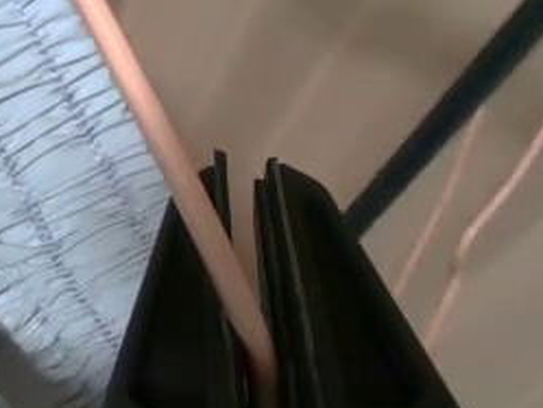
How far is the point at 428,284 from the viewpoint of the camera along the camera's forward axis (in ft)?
2.816

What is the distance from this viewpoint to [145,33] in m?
0.629

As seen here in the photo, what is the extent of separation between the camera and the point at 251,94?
2.200ft

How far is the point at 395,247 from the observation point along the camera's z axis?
0.809m

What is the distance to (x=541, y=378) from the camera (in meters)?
0.973

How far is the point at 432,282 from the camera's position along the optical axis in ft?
2.802

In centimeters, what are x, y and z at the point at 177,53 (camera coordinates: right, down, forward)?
(-8.7, -13.8, 64.7)

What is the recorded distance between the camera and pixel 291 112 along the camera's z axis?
0.684m

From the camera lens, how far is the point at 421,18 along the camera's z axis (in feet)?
1.947

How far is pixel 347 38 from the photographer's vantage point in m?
0.614

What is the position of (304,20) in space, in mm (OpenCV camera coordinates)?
(26, -154, 603)
